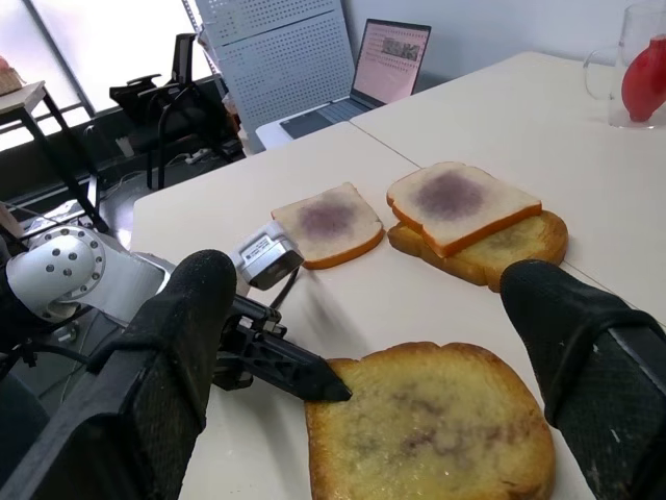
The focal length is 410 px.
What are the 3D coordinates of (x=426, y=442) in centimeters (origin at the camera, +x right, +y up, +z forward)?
(6.0, -11.8, 25.0)

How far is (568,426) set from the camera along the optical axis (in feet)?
0.252

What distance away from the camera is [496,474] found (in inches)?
8.98

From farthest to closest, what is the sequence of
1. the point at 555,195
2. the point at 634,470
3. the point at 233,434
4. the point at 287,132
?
1. the point at 287,132
2. the point at 555,195
3. the point at 233,434
4. the point at 634,470

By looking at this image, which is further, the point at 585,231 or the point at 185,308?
the point at 585,231

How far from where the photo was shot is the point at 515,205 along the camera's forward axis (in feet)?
1.276

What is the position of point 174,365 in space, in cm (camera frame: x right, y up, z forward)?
(-2.6, -1.9, 6.8)

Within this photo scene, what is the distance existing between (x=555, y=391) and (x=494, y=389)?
211 millimetres

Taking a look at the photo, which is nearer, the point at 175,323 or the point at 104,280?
the point at 175,323

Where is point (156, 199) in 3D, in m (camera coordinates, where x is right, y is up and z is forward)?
(-0.282, 0.083, 0.672)

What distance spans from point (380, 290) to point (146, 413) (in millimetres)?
339

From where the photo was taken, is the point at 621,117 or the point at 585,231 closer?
the point at 585,231

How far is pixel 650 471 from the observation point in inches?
2.40

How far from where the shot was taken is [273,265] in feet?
0.992

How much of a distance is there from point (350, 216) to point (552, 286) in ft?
1.309

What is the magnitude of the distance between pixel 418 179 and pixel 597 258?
0.640 feet

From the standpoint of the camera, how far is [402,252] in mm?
425

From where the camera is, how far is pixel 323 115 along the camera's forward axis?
1.250 meters

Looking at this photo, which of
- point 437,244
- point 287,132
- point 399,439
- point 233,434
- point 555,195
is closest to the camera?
point 399,439

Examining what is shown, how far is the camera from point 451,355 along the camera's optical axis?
0.964ft

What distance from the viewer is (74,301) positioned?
0.311 meters

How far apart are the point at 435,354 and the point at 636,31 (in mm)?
472

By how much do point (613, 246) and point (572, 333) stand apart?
36.1 cm
